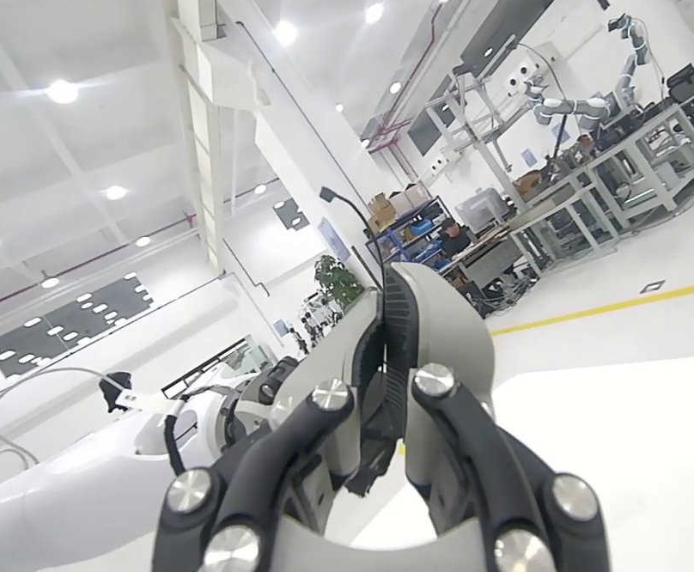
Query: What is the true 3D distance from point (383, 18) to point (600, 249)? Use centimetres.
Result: 372.5cm
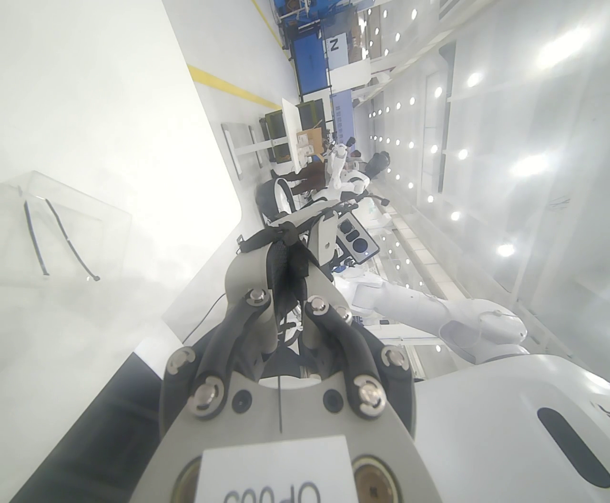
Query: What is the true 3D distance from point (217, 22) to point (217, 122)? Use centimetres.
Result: 115.6cm
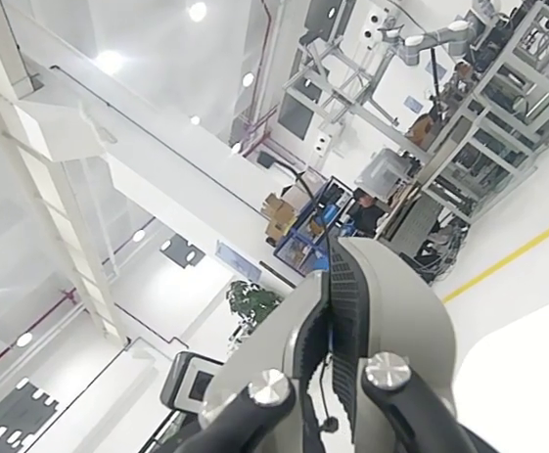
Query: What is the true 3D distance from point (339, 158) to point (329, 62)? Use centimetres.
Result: 147.5cm
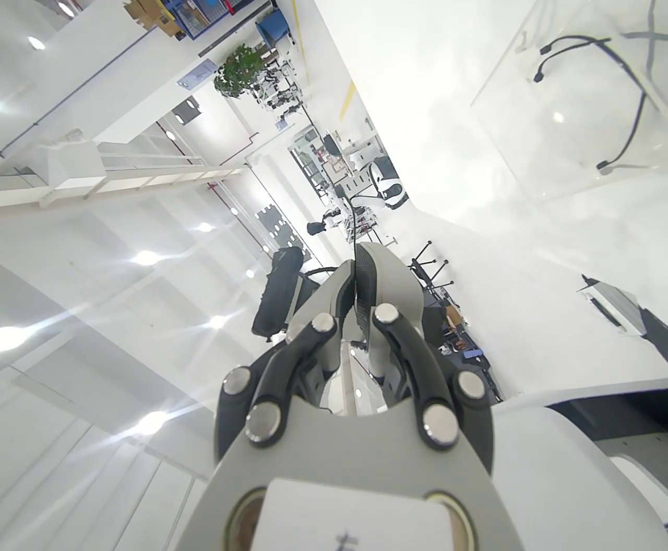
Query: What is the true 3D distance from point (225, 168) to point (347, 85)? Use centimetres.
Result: 497.4cm
